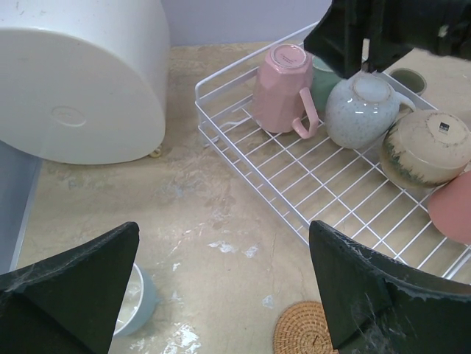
Estimate how far the teal mug at pixel (326,79) lies from the pale pink faceted ceramic mug at pixel (282,94) in the physical scene. [millimeters]

I'd say 99 mm.

how wide the pale pink faceted ceramic mug at pixel (282,94) is? [millimeters]

About 75 mm, judging by the image.

How long is the pale pink faceted ceramic mug at pixel (282,94), measured along its longest visible side? [millimeters]

My estimate is 126 mm.

Quick one: depth of the teal mug at pixel (326,79)? [millimeters]

438 mm from the camera.

